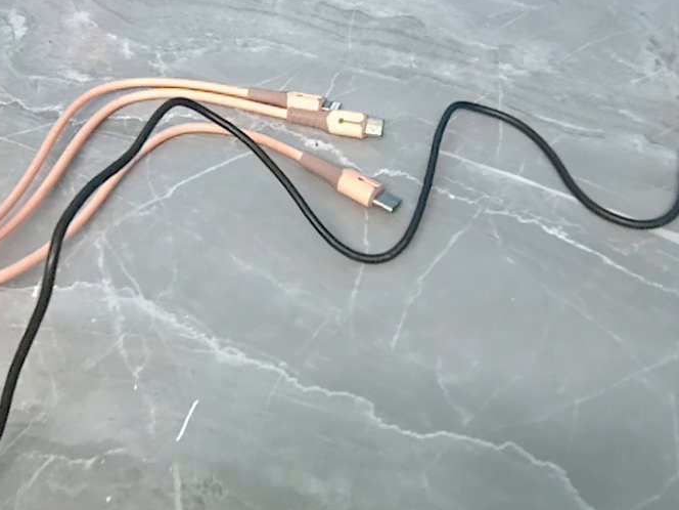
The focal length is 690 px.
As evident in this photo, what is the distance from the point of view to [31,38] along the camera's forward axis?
308 millimetres

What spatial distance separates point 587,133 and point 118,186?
17.8cm

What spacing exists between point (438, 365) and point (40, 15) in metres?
0.250

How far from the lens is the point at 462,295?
0.732 ft

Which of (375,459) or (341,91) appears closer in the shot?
(375,459)

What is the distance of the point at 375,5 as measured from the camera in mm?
316

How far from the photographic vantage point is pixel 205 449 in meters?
0.195

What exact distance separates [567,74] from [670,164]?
0.181 ft

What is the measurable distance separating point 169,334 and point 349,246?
6.5cm

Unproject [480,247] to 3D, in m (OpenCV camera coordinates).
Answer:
(0.045, -0.004, 0.235)

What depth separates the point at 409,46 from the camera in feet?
0.977

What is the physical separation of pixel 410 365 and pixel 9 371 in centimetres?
12.1

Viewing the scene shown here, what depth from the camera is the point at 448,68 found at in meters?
0.290

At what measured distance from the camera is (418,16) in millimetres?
311

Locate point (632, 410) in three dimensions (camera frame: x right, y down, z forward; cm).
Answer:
(7.9, 3.8, 20.2)

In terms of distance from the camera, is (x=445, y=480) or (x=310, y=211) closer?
(x=445, y=480)

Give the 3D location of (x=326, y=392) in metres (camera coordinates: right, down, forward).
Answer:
(-0.005, 0.036, 0.204)

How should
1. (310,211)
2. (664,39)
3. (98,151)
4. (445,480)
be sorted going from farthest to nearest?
(664,39), (98,151), (310,211), (445,480)

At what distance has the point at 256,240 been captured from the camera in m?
0.237

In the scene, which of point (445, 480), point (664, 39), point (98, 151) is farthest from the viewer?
point (664, 39)

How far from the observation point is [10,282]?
216 mm

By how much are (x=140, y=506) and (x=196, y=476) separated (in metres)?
0.016
